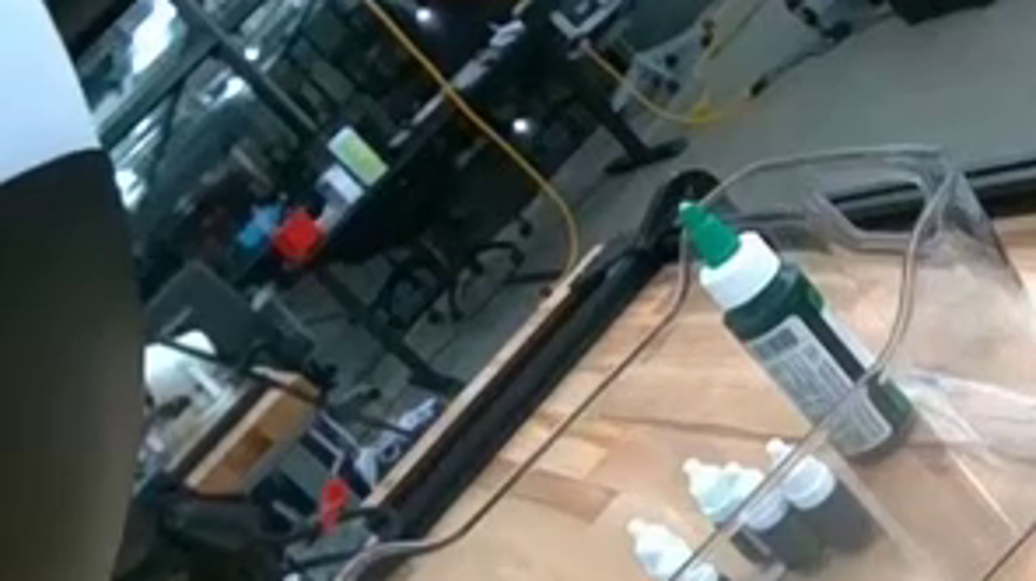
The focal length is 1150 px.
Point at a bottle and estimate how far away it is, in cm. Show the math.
Pixel: (799, 341)
Edges: (755, 354), (821, 297)
Size in pixels = √((821 − 755)² + (354 − 297)²) = 87 px
Real size ≈ 3.0 cm
Depth = focal length × real size / size in pixels = 1150 × 3.0 / 87 = 39.7 cm
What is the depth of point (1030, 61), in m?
2.841
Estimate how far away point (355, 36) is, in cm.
435.5
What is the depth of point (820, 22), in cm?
440.6
